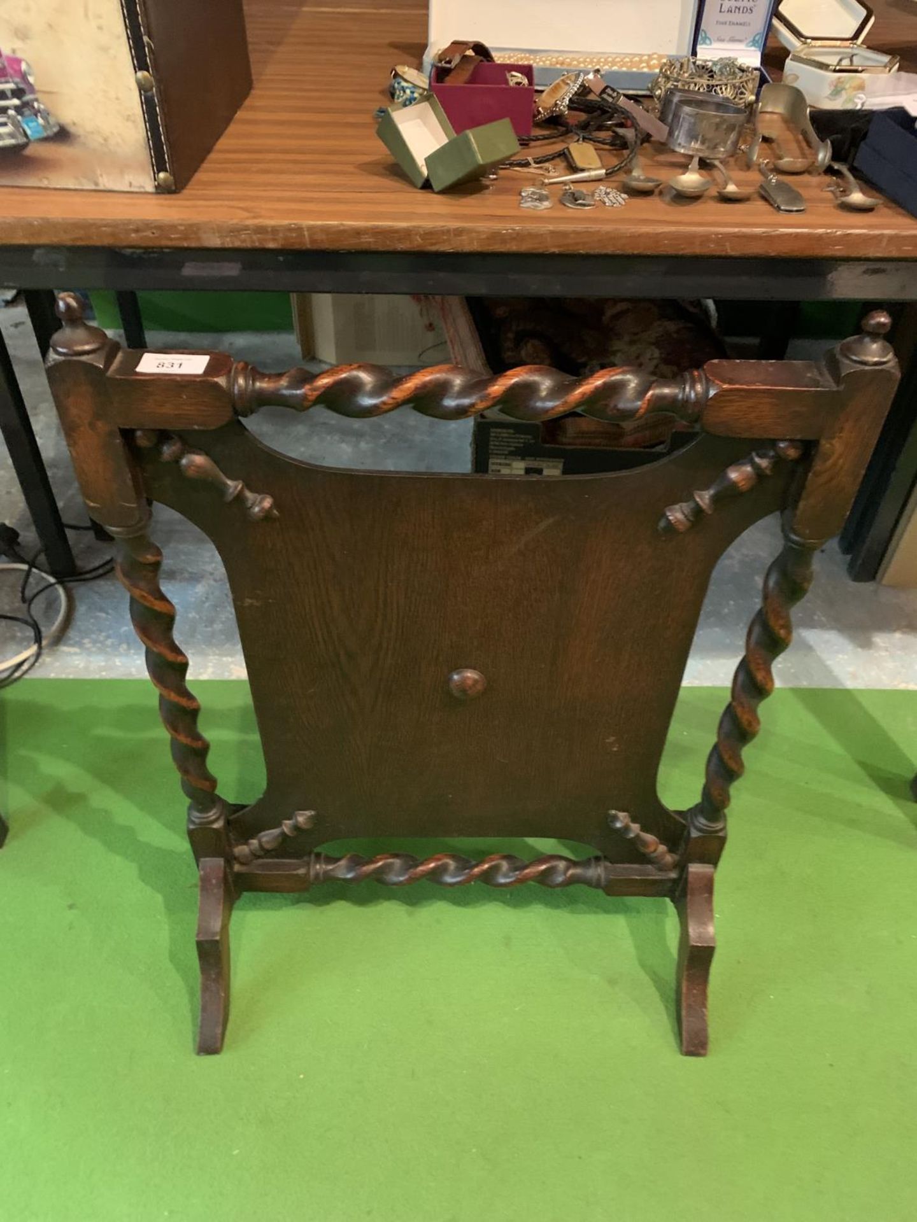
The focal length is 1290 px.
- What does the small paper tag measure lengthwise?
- 47 mm
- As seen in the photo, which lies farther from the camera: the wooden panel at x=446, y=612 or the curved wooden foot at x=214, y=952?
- The curved wooden foot
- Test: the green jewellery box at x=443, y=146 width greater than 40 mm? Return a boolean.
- True
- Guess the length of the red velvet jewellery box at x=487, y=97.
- 83 mm
